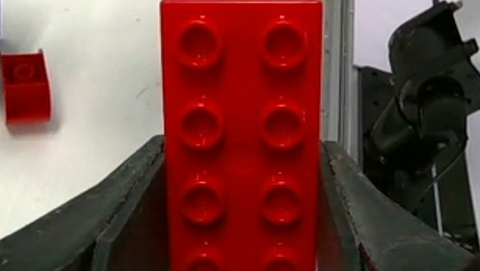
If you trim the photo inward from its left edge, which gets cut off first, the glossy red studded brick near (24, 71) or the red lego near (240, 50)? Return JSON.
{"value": "the glossy red studded brick"}
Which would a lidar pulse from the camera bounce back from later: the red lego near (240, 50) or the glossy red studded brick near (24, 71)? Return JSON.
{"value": "the glossy red studded brick"}
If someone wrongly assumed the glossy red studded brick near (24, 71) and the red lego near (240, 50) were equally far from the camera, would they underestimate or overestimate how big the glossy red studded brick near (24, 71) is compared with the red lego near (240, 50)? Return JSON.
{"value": "underestimate"}
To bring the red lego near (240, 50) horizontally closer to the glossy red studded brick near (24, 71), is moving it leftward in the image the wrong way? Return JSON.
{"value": "no"}
